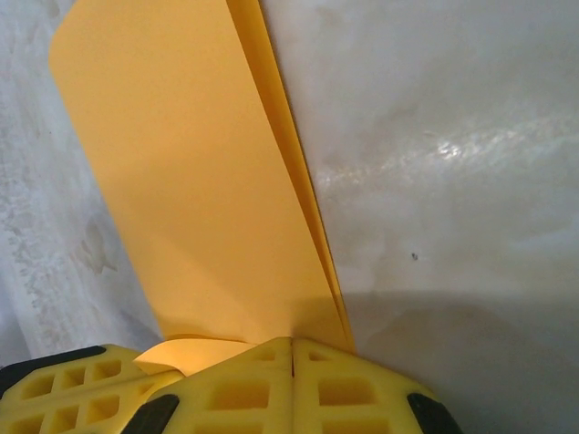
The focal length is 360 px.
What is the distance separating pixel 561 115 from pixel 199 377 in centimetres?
7.2

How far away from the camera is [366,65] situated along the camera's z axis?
0.196ft

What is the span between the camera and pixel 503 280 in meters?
0.054

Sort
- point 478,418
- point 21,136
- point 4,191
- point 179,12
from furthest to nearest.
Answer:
1. point 4,191
2. point 21,136
3. point 179,12
4. point 478,418

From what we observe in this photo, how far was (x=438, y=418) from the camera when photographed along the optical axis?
0.056m

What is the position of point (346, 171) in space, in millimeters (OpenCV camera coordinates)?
(11, -9, 68)

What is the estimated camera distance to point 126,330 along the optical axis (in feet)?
0.619

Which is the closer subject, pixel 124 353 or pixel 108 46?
pixel 108 46

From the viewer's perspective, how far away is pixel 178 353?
13.5cm

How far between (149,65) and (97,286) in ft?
0.494

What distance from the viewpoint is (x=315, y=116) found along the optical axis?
70 millimetres

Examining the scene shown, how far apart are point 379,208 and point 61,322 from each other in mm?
341

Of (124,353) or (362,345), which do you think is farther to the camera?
(124,353)

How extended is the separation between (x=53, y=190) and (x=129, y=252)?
0.100 m

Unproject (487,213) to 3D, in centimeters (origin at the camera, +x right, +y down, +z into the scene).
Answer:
(3.0, 0.0, 5.3)

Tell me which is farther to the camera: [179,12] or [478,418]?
[179,12]

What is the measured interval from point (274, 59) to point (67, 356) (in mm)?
149

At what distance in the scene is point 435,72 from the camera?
5.3cm

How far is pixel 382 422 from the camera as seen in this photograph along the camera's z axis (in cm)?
5.7

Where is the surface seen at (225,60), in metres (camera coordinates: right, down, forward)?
(-0.014, -0.034, 0.079)

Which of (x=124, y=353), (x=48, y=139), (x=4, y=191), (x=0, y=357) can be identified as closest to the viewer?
(x=124, y=353)

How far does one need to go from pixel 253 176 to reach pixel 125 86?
6.1 centimetres

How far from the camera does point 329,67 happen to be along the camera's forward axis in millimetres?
65
